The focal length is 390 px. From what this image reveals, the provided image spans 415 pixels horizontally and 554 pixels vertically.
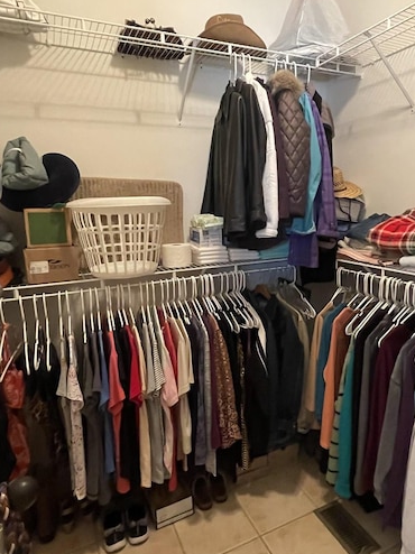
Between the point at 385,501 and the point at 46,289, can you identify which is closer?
the point at 385,501

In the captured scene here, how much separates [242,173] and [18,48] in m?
1.07

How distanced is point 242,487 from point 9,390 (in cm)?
119

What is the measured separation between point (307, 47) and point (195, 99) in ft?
1.95

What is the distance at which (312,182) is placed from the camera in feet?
5.22

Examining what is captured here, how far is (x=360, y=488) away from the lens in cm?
154

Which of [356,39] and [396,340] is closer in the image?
[396,340]

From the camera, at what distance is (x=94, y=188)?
1.81 meters

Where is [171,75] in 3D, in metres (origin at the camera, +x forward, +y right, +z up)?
(1.90, -0.17, 0.99)

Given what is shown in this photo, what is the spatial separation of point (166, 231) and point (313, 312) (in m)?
0.83

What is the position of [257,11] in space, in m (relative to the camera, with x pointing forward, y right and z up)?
(2.02, 0.28, 1.43)

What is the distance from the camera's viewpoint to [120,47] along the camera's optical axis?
69.0 inches

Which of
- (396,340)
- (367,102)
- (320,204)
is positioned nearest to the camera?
(396,340)

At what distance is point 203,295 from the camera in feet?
6.35

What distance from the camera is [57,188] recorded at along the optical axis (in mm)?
1639

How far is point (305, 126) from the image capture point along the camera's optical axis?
1.58m

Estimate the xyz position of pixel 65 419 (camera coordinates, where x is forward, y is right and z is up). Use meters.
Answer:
(1.58, -0.52, -0.54)

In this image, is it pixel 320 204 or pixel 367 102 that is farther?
pixel 367 102

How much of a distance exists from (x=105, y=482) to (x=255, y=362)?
76 cm

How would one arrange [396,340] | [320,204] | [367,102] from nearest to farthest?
[396,340], [320,204], [367,102]

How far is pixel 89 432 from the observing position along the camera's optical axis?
161 centimetres

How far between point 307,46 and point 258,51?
0.25 meters

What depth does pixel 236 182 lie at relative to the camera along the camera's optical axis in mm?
1534
